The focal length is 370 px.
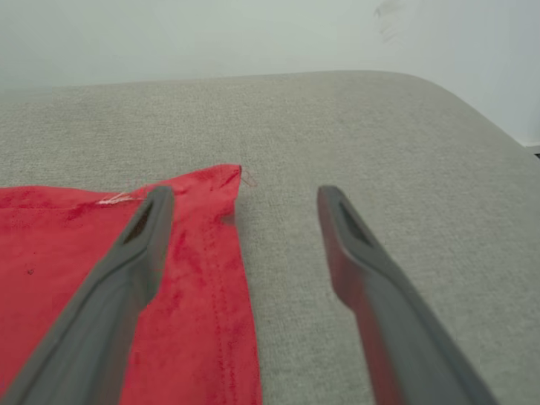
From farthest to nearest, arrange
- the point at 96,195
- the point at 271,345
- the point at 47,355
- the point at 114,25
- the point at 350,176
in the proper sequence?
the point at 114,25, the point at 350,176, the point at 96,195, the point at 271,345, the point at 47,355

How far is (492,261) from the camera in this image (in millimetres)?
222

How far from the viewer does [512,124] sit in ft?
2.608

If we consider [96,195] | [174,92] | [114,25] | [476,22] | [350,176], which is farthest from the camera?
[476,22]

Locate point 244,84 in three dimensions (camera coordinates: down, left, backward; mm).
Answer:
(-131, 29, -397)

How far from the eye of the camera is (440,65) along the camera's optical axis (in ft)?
2.188

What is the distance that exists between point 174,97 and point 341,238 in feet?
1.026

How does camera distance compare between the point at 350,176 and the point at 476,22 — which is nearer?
the point at 350,176

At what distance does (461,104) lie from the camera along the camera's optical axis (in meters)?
0.386

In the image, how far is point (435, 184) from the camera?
268mm

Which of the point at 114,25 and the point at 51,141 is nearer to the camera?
the point at 51,141

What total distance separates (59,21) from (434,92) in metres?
0.517

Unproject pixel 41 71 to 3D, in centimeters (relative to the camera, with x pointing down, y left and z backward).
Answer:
(-20.6, 36.1, -53.4)

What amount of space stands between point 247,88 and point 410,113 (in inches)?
6.52

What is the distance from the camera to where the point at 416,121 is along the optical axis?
0.339 metres

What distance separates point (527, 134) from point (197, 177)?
0.864 m

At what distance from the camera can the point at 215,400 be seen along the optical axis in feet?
0.503

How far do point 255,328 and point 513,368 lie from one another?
120 millimetres

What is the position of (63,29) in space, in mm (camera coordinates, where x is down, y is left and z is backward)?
(-257, 307, -501)

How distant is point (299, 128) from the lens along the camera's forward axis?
12.36 inches

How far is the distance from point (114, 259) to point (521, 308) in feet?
0.689

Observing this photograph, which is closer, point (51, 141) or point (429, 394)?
point (429, 394)

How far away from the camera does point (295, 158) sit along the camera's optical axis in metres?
0.279
